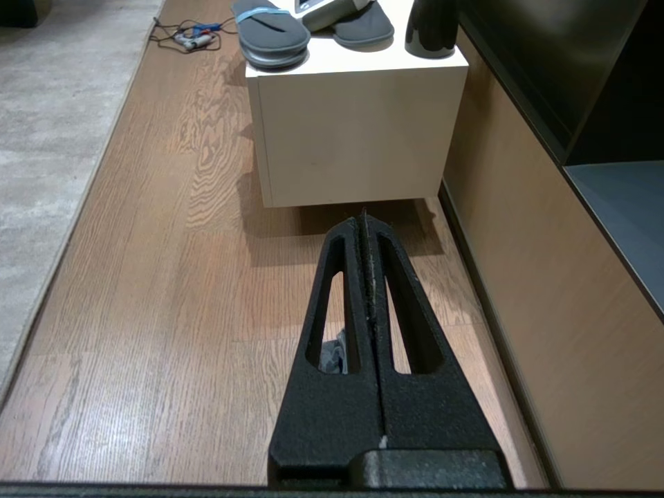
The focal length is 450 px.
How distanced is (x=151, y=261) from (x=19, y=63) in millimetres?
1153

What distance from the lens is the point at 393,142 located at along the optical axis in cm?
87.1

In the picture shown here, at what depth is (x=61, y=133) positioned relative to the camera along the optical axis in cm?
129.3

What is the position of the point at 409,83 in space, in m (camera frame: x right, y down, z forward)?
(0.135, -0.292, 0.787)

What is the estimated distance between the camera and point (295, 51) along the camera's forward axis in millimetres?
736

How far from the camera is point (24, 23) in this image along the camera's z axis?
174.6cm

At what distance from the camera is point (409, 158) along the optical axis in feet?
2.971

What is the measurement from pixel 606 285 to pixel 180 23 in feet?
6.108

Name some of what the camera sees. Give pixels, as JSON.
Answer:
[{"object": "cloth", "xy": [333, 357]}]

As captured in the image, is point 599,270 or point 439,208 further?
point 439,208

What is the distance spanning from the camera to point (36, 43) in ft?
5.500

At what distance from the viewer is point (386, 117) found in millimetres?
829

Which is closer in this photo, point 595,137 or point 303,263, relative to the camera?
point 595,137

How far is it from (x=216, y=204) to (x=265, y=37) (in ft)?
1.554

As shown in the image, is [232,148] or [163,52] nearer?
[232,148]

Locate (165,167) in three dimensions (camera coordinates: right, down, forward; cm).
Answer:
(-45.0, -22.2, 120.3)

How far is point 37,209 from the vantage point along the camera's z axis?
1.083 meters

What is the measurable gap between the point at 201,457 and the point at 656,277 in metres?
0.672
